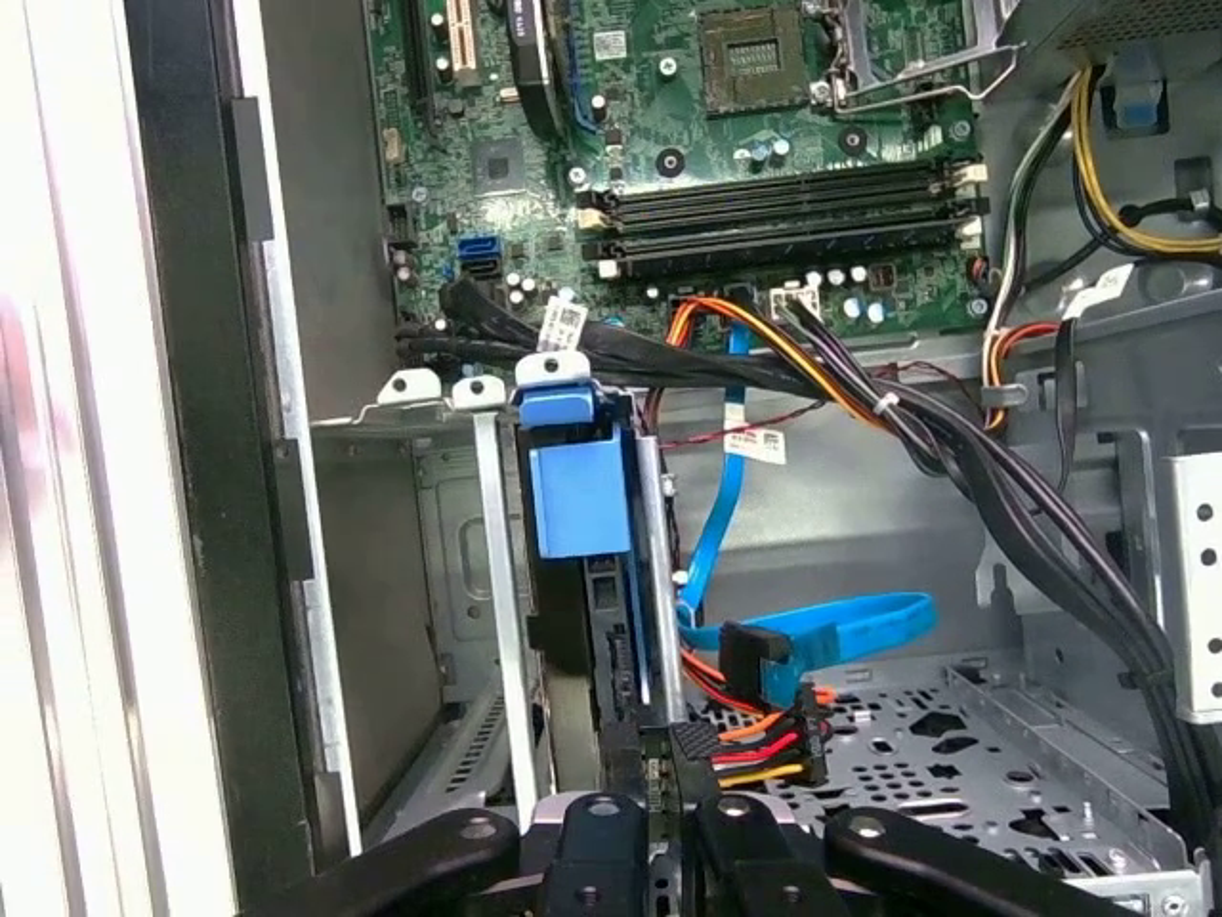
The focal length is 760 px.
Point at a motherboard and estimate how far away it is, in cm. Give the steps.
Position in the image: (621, 157)
Edges: (382, 169), (982, 169)
Apparent size = 982 - 382 = 600 px
Physical size ≈ 24.2 cm
Distance = focal length × physical size / apparent size = 760 × 24.2 / 600 = 30.7 cm
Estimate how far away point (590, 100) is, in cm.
30.5
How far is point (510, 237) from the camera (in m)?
0.32
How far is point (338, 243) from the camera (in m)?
0.25
